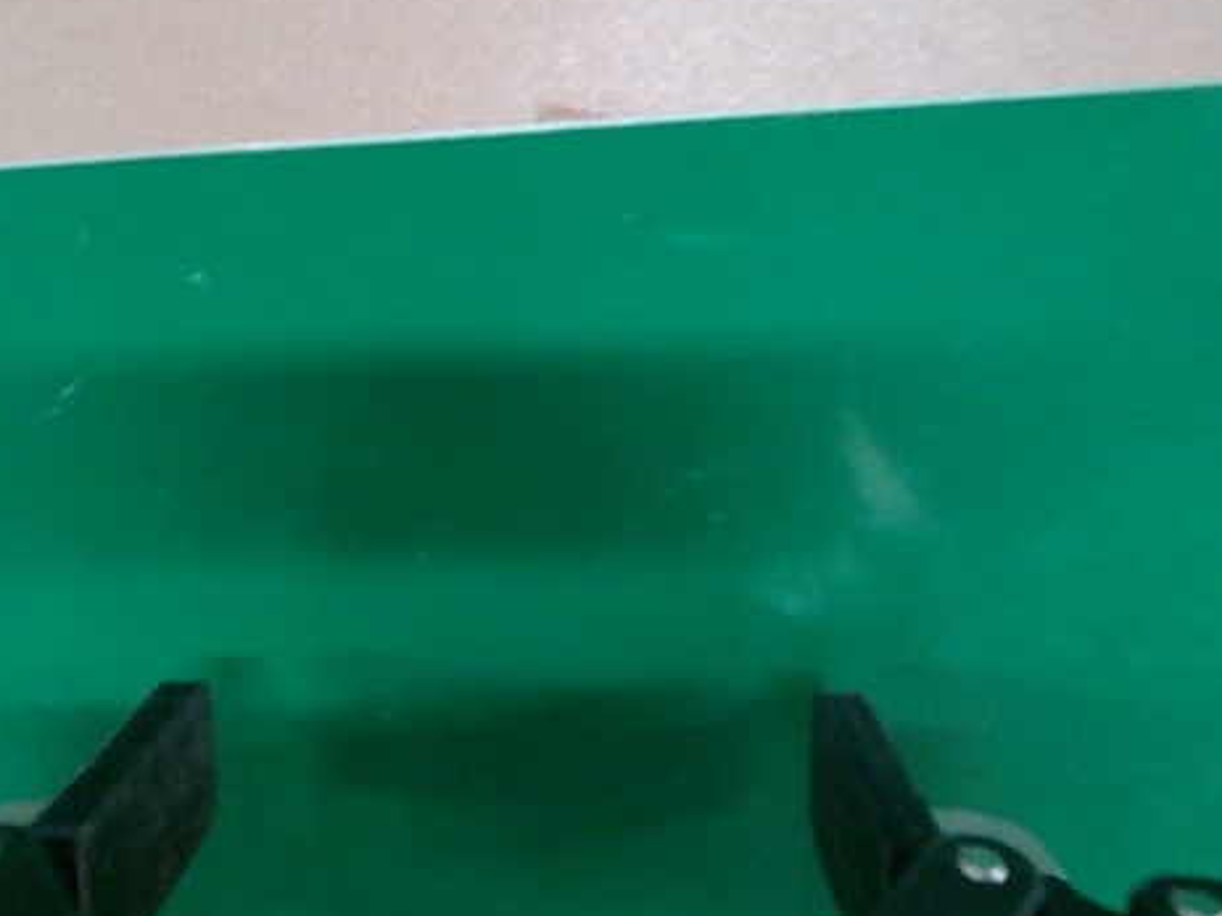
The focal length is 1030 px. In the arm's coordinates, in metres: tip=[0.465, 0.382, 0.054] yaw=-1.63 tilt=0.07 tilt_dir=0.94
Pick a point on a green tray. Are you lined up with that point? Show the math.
Green tray: at (518, 458)
Going straight down, the gripper lands at: (520, 716)
Offset right in the picture ≈ 0.002 m
Offset up in the picture ≈ 0.044 m
Picture right, in the arm's axes = (cos(yaw), sin(yaw)) = (cos(-1.63), sin(-1.63)) = (-0.059, -0.998)
Picture up, in the arm's axes = (-sin(yaw), cos(yaw)) = (0.998, -0.059)
Move = offset right × picture right + offset up × picture up = 0.002 × (-0.059, -0.998) + 0.044 × (0.998, -0.059) = (0.044, -0.005) m
New position = tip + move = (0.465, 0.382) + (0.044, -0.005) = (0.509, 0.377) m
Distance to move = √(0.044² + (-0.005)²) = 0.044 m
Lined up (within 0.02 m)? 0.044 ≥ 0.02, so no
